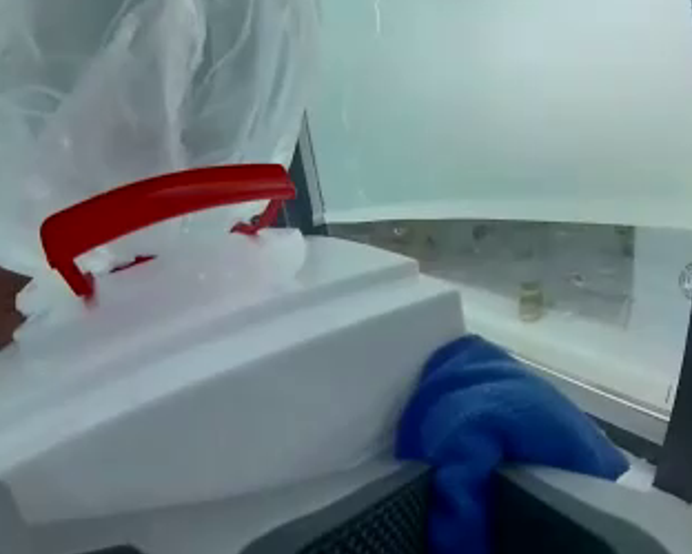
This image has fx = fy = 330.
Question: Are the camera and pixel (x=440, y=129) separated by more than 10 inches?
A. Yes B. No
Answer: A.

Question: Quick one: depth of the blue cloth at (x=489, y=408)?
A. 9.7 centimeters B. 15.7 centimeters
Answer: A.

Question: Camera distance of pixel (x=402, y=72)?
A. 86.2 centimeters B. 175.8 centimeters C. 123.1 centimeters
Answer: A.

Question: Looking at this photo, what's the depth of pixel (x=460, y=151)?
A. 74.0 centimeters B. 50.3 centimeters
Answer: A.

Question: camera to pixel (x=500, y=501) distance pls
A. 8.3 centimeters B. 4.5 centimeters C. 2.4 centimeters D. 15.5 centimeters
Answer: A.

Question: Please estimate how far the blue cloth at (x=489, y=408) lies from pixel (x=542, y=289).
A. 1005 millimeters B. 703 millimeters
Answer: A.

